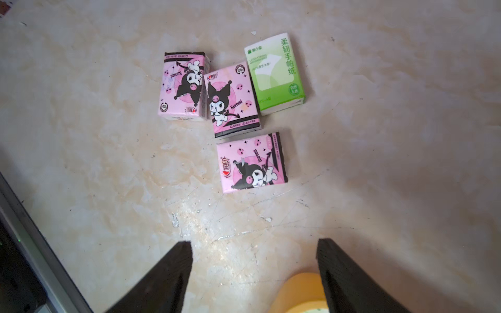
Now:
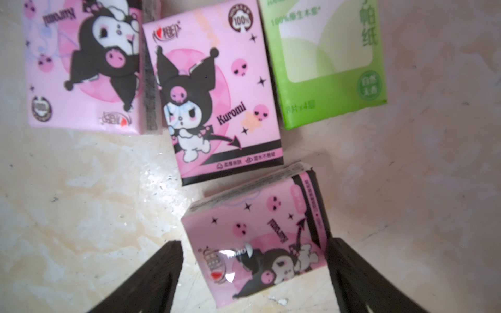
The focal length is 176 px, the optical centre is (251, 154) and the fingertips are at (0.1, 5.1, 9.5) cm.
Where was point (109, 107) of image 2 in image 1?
[189, 105]
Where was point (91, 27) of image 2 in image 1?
[186, 77]
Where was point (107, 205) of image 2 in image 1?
[177, 158]
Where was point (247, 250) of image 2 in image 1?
[242, 162]
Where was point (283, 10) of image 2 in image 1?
[256, 65]
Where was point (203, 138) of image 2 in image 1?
[224, 115]
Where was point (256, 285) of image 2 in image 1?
[243, 182]
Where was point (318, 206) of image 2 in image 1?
[278, 147]
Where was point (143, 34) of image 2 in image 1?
[203, 78]
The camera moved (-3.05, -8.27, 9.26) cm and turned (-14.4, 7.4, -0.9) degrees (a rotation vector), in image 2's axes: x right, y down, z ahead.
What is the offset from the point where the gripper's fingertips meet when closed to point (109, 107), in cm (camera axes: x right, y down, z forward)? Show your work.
In image 1: (189, 105)
Lens distortion: small, but non-square pixels can throw off triangulation
Depth by eye ≈ 8.2 cm
Right of the camera ≈ -6.7 cm
Down from the camera ≈ -2.0 cm
From the fingertips = (right, down, depth) − fingertips = (-6.7, -2.0, 8.2) − (0.1, 5.1, 9.5) = (-6.8, -7.1, -1.3) cm
Between the fingers? no
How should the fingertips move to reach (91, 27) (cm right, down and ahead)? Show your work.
In image 1: (186, 77)
Lens distortion: small
Corrected for the turn = (186, 77) rotated by (14.4, -7.4, 0.9) degrees = (146, 7)
Shift in x = 146 − 91 = 55 px
Pixels from centre = 146 − 251 = -105 px
Depth = (focal length × move right − pixels from centre × move ahead) ÷ shift = (176 × (-3.05) − (-105) × 9.26) ÷ 55 = (-536.8 − (-972.3)) ÷ 55 = 435.5 ÷ 55 = 7.9 cm
Right of the camera ≈ -7.2 cm
Down from the camera ≈ -5.3 cm
From the fingertips = (right, down, depth) − fingertips = (-7.2, -5.3, 7.9) − (0.1, 5.1, 9.5) = (-7.3, -10.4, -1.6) cm
Between the fingers? no
